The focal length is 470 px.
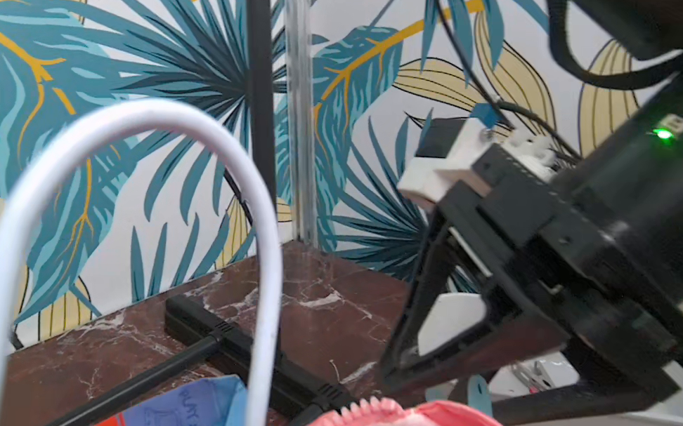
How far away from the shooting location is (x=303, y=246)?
86.6 centimetres

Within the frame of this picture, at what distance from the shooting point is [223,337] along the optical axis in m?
0.525

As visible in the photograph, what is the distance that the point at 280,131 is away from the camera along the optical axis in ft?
2.903

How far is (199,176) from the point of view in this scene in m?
0.762

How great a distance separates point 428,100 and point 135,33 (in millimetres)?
441

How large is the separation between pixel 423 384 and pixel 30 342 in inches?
23.78

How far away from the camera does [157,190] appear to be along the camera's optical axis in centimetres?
70.6

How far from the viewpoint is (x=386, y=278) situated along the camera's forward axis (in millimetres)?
757

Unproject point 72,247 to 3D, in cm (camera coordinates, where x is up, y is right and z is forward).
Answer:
(-4.6, -38.2, 61.5)

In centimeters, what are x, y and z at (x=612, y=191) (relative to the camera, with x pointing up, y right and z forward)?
(0.8, 9.4, 19.1)

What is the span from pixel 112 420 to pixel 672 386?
27.1 cm

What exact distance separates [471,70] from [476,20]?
0.060 m

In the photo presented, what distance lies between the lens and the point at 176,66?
2.278 ft

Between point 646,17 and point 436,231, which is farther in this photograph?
point 436,231

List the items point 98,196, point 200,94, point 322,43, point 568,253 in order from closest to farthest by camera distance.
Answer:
point 568,253 → point 98,196 → point 200,94 → point 322,43

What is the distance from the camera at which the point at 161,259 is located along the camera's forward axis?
72.9cm

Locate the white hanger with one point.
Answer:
[265,288]

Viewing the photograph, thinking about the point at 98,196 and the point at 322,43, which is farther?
the point at 322,43
